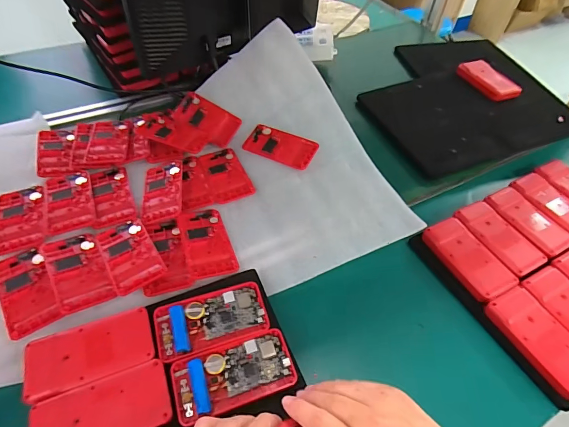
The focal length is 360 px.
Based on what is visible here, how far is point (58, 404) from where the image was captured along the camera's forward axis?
0.335m

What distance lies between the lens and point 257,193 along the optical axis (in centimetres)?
54.4

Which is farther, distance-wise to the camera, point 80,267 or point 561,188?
point 561,188

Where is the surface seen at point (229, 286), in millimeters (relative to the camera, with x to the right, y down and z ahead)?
(-66, 88, 431)

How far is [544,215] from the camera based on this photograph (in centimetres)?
52.6

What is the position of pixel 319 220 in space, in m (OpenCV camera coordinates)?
(0.050, 0.009, 0.509)

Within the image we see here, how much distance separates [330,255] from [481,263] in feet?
0.655

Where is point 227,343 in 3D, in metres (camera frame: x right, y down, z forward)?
(-0.063, 0.142, 0.388)

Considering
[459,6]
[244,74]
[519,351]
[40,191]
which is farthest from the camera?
[459,6]

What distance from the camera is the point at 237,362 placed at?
1.242 ft

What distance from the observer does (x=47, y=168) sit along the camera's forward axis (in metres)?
0.556

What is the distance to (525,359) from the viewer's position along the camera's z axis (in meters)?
0.404

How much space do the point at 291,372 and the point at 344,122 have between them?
1.299 feet

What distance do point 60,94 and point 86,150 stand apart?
71.1cm

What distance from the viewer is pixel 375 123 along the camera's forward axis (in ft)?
2.216

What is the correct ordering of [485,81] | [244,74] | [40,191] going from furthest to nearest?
[485,81] > [244,74] > [40,191]

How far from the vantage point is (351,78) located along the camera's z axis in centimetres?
79.8

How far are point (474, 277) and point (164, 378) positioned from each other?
0.389 m

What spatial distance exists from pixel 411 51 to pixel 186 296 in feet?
2.367

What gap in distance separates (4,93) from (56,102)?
14.1cm

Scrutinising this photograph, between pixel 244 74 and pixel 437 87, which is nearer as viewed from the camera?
pixel 244 74

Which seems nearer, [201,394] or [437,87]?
[201,394]

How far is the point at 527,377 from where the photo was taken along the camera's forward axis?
0.401m
